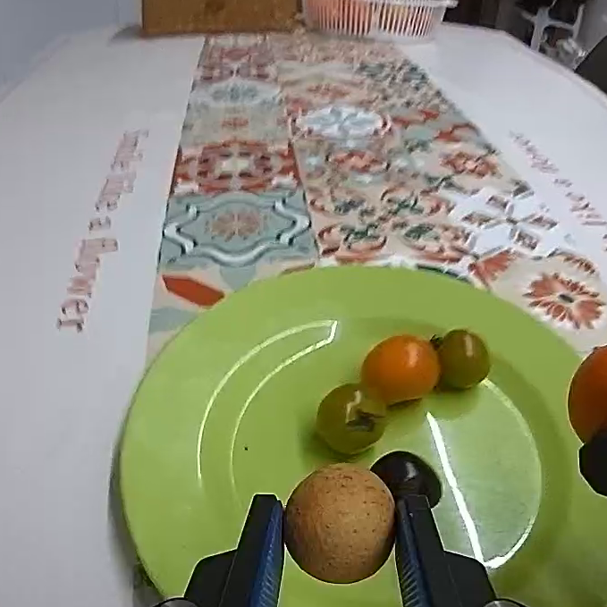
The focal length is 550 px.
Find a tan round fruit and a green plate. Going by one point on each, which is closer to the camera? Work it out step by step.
Tan round fruit: pixel (342, 508), depth ≈ 11.5 cm
Green plate: pixel (223, 411), depth ≈ 23.2 cm
Compare the depths: 11.5 < 23.2
Closer: tan round fruit
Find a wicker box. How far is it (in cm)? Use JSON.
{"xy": [228, 0], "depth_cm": 71.1}
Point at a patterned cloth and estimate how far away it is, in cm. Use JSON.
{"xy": [317, 149], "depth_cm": 44.0}
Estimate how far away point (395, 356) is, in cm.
23.5
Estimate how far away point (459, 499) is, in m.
0.218
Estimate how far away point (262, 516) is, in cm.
11.5
